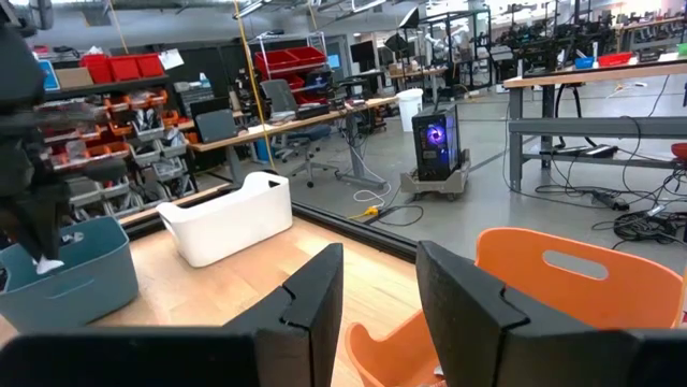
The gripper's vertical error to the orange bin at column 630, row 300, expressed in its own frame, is 4.1 inches down.
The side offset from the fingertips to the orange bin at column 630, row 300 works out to 7.8 inches right.
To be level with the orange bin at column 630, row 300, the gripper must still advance 4.4 inches.
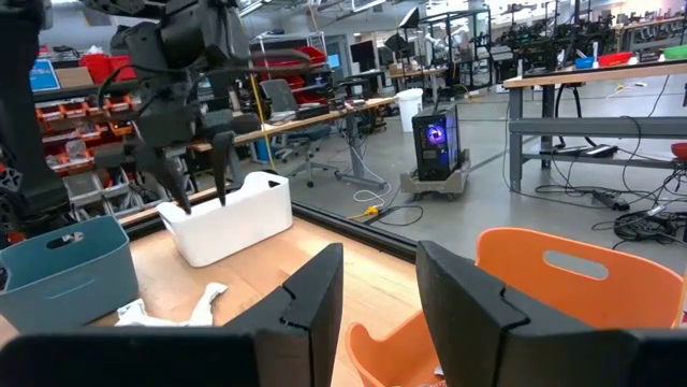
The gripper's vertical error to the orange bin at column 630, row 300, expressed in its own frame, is 4.1 inches down.
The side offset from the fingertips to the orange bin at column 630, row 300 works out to 7.8 inches right.
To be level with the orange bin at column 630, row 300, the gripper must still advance 4.4 inches.
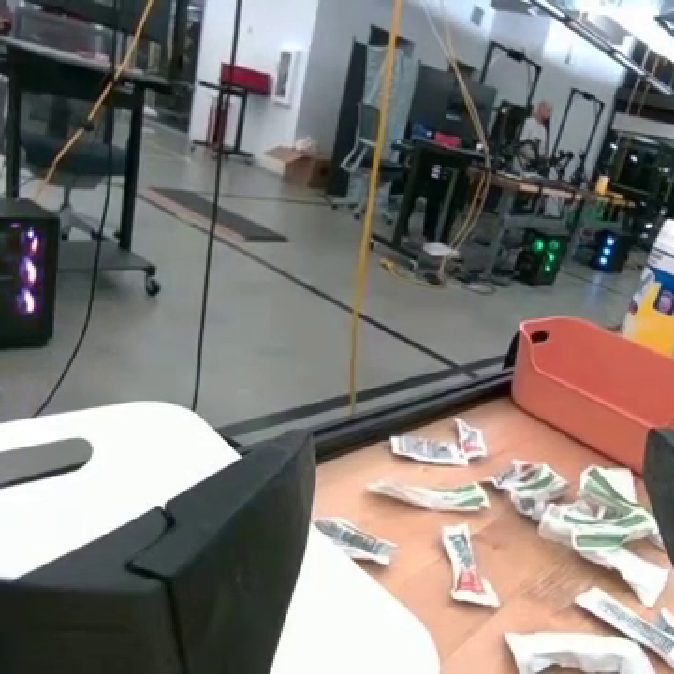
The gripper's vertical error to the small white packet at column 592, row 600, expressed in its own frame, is 8.0 inches down.
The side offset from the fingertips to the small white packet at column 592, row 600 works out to 3.5 inches right.
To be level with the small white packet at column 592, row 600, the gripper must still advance 7.2 inches.
